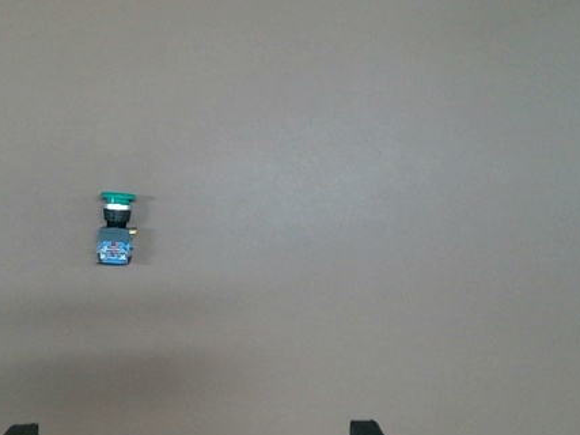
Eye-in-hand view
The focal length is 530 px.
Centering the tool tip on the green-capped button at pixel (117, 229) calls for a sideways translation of 0.107 m left.
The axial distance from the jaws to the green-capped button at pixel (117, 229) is 0.411 m.
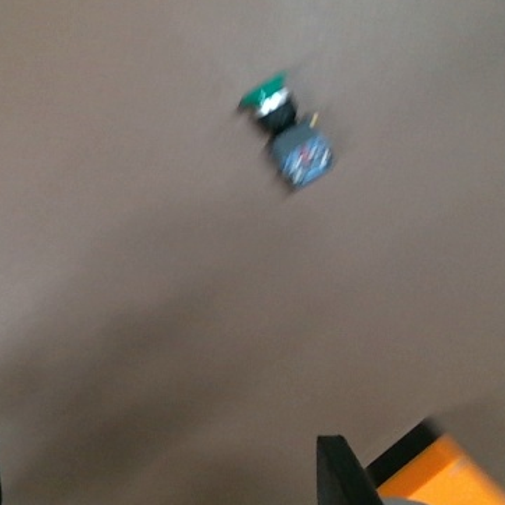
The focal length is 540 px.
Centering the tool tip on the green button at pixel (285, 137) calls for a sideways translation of 0.079 m right.
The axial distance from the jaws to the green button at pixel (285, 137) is 0.240 m.
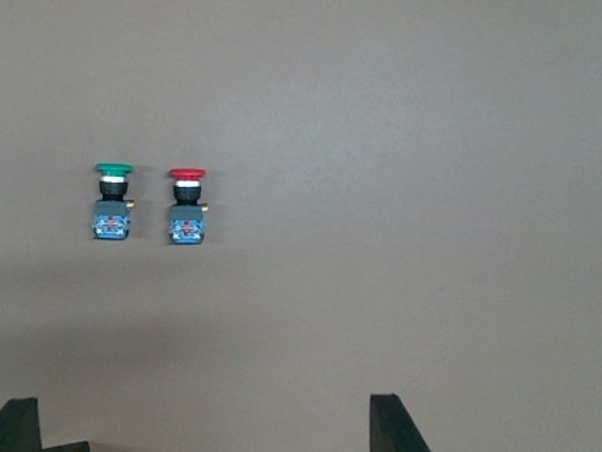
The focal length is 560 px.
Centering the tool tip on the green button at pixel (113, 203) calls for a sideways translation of 0.118 m left.
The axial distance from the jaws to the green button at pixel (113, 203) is 0.421 m.
